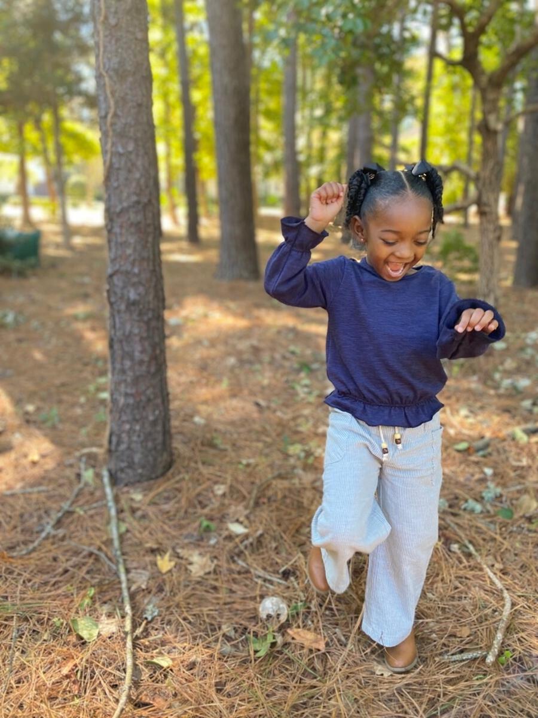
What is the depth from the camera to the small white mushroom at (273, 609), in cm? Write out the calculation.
Edge pixels: (258, 610), (288, 610)
True span parallel to the image plane ≈ 12.3 cm
Span in the image = 288 - 258 = 30 px
Focal length ≈ 560 px
Distance = focal length · true span / span in the image = 560 · 12.3 / 30 = 229.6 cm
